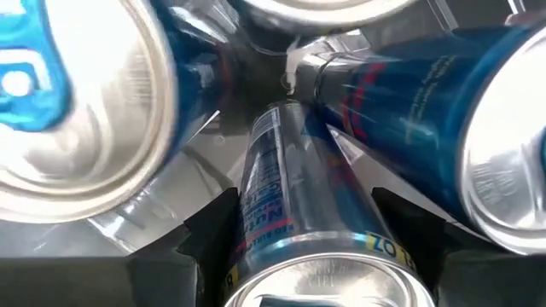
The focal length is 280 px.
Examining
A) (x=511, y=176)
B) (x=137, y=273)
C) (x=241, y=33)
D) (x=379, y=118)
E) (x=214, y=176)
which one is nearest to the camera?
(x=137, y=273)

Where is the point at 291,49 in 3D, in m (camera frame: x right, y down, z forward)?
(0.010, -0.065, 0.171)

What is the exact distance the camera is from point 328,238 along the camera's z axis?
65mm

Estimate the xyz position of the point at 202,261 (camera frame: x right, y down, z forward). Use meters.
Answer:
(-0.016, 0.024, 0.063)

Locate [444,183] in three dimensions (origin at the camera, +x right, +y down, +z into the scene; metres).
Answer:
(0.040, 0.007, 0.065)

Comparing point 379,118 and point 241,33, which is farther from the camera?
point 241,33

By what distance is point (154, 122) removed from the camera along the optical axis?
5.5cm

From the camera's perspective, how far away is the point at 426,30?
0.175m

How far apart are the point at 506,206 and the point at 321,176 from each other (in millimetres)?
46

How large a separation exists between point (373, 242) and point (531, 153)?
0.132 ft

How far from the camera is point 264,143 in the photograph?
117 millimetres

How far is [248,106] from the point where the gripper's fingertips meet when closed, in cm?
9.4

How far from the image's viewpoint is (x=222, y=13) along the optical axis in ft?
0.532

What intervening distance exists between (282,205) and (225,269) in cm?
2.3

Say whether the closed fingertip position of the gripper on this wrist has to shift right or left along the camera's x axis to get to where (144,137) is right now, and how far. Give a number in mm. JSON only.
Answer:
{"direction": "left", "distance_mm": 36}

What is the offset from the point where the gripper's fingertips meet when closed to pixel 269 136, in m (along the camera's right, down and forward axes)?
(-0.013, -0.027, 0.012)

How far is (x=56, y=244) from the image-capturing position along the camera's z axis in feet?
0.693

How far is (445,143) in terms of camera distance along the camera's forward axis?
0.205 feet

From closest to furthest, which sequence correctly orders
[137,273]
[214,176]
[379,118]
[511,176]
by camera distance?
[137,273] < [511,176] < [379,118] < [214,176]

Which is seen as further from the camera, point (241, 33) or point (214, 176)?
point (214, 176)

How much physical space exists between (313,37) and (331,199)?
4.89 inches

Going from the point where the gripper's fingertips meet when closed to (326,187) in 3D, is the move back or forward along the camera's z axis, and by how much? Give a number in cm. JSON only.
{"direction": "back", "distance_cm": 2.6}

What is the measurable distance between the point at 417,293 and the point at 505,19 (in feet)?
0.687

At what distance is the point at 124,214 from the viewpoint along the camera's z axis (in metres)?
0.208

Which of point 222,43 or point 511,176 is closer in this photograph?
point 511,176

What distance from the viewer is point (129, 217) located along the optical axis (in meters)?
0.209

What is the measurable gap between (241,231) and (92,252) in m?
0.198
